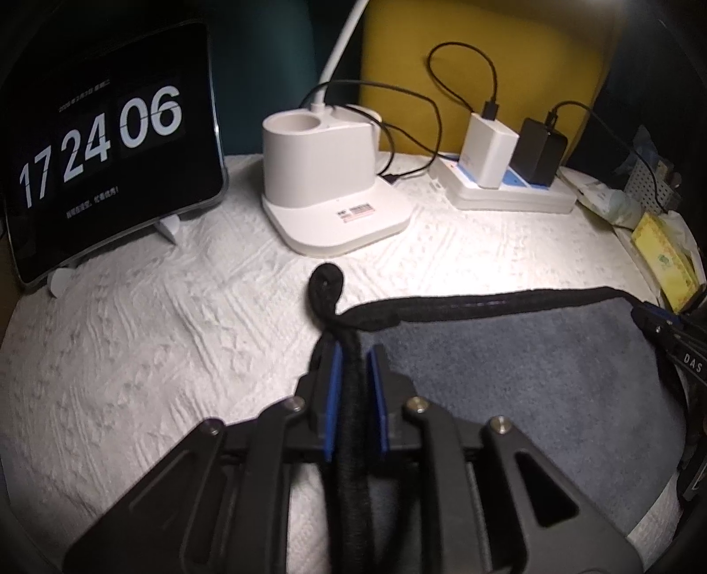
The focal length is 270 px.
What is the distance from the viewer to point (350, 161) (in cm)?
18.3

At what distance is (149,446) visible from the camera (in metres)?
0.09

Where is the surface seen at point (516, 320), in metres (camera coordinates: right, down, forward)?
(0.104, 0.022, 0.146)

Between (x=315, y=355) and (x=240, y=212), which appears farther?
(x=240, y=212)

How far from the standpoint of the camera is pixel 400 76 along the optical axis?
0.658 feet

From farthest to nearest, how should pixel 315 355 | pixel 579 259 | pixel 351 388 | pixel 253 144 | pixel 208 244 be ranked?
1. pixel 253 144
2. pixel 579 259
3. pixel 208 244
4. pixel 315 355
5. pixel 351 388

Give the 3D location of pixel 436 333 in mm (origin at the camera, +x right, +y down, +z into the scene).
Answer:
(45, 26, 137)

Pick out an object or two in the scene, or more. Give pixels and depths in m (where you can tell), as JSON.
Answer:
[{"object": "power strip", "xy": [508, 186], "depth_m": 0.223}, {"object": "grey-blue towel", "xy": [530, 375], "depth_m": 0.123}, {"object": "tablet clock", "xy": [111, 177]}, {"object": "white textured table cover", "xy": [177, 336], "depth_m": 0.129}]

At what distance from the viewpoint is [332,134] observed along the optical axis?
0.526 ft

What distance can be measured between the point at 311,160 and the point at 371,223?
0.201 ft

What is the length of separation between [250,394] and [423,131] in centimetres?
28.2

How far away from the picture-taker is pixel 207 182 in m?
0.18

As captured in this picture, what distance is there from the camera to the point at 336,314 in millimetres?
143

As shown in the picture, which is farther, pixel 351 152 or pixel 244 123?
pixel 244 123

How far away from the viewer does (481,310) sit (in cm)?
14.9

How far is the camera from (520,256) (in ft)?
0.63

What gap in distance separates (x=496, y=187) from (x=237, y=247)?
0.23 metres

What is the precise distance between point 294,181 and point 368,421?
156mm
